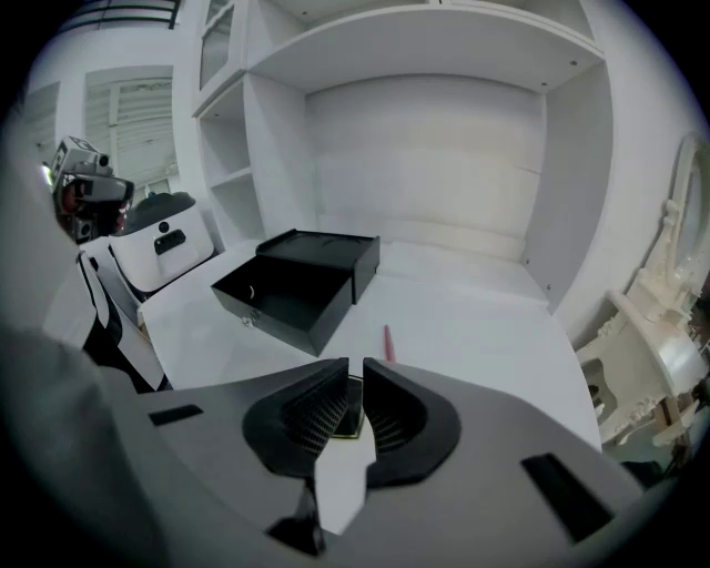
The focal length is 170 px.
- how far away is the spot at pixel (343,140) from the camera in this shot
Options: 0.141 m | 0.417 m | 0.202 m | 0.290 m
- 0.417 m
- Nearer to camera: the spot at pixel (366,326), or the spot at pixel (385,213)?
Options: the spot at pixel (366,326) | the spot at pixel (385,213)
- the spot at pixel (366,326)
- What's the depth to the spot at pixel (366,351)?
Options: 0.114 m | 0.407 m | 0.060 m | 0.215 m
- 0.215 m
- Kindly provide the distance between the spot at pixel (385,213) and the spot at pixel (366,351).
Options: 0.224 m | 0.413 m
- 0.413 m
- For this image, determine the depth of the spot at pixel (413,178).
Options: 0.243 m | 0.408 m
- 0.408 m
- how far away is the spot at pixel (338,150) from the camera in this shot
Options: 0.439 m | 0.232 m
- 0.439 m
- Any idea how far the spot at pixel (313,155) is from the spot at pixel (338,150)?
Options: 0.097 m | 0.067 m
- 0.097 m
